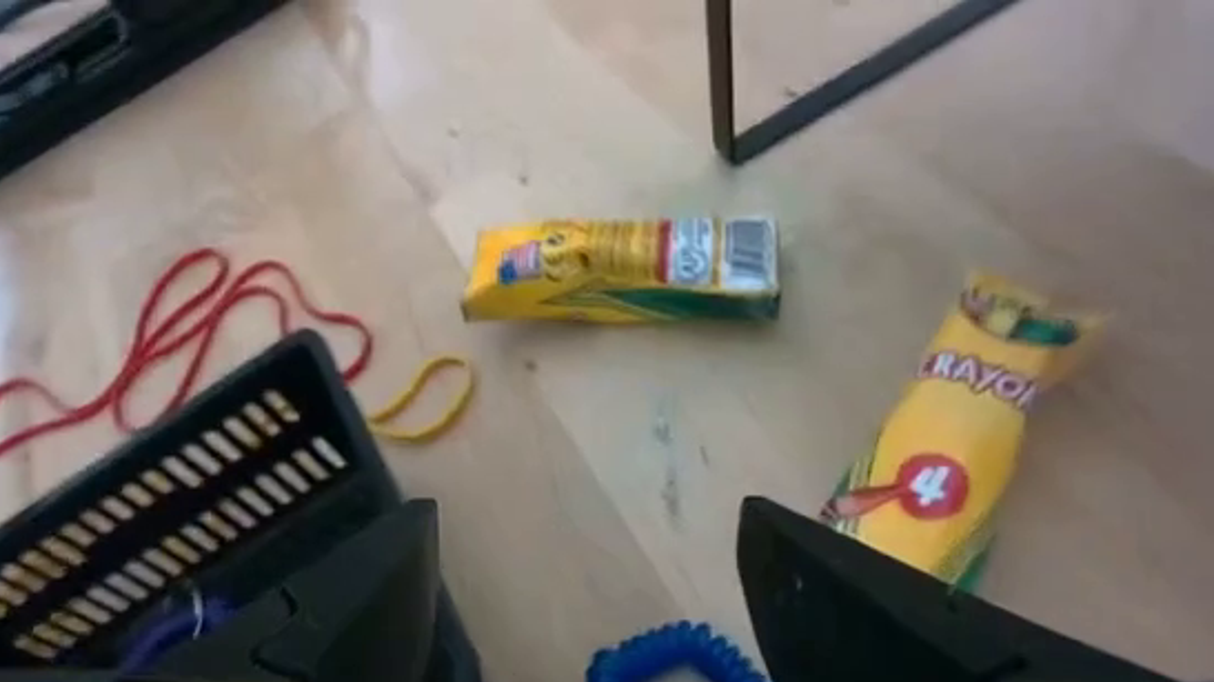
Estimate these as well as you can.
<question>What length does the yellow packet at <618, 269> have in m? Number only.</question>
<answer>0.090</answer>
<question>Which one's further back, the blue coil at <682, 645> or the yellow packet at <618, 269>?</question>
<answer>yellow packet</answer>
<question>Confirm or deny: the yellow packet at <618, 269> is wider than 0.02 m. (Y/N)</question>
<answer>Y</answer>
